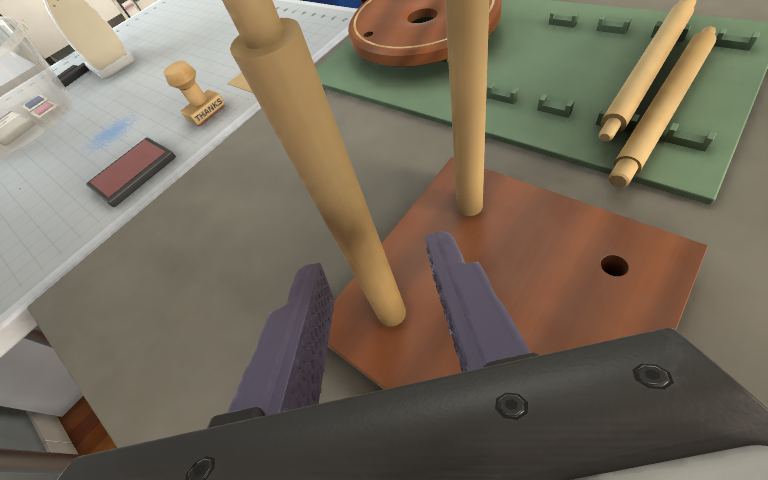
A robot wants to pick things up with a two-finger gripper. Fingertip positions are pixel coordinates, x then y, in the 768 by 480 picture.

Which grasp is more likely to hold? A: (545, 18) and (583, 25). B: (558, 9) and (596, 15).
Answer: A

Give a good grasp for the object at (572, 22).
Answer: [[555, 33], [572, 11]]

